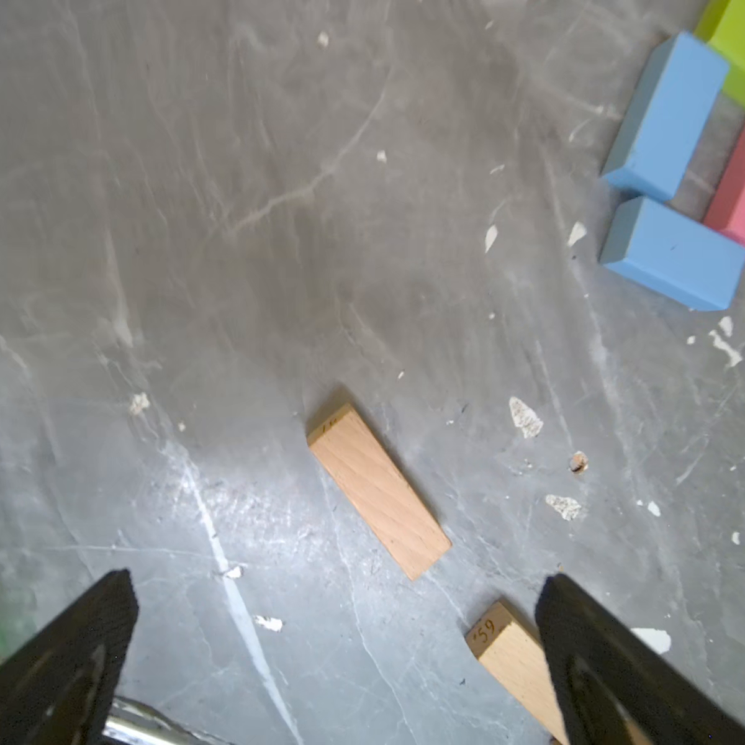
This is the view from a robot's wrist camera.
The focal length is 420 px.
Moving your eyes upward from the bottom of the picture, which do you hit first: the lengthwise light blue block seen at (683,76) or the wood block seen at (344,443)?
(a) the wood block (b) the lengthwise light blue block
(a)
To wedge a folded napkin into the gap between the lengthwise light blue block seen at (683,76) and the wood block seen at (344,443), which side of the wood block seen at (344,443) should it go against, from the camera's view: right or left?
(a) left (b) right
(b)
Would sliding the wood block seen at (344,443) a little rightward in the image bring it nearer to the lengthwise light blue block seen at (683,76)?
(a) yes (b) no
(a)
